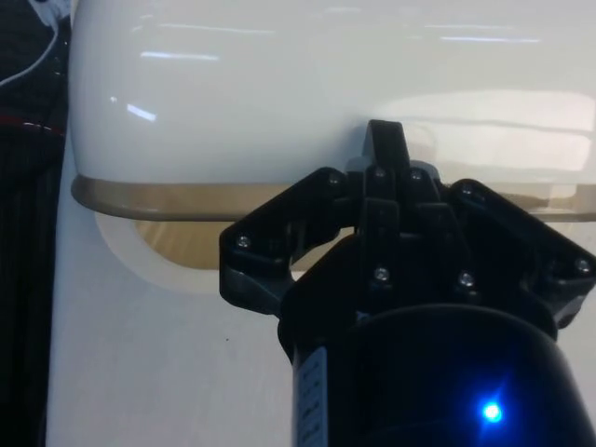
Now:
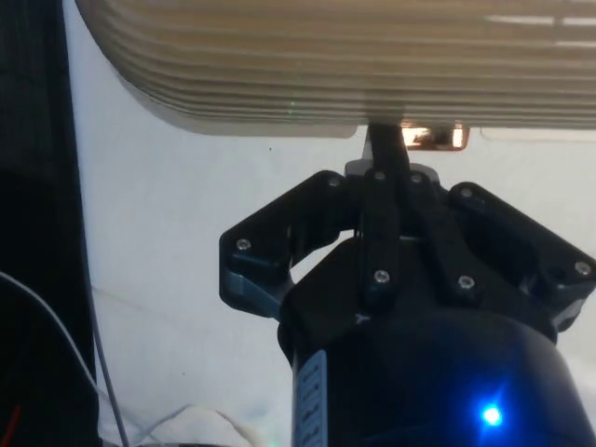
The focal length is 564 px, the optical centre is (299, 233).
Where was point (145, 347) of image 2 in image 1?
out of view
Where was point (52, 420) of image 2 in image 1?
out of view
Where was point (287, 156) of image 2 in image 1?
[245, 347]
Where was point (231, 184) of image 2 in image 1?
[193, 376]
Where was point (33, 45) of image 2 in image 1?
[7, 272]
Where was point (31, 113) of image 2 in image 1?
out of view
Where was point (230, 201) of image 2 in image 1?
[192, 393]
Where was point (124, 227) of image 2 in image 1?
[87, 425]
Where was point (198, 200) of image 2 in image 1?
[162, 393]
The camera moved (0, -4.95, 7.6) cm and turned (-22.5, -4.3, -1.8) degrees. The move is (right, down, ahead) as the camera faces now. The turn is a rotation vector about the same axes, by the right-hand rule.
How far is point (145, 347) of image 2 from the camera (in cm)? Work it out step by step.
Match in image 1: out of view, so can't triangulate
Depth: about 75.3 cm
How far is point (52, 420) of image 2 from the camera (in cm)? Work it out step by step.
Match in image 1: out of view, so can't triangulate
Depth: about 109.1 cm
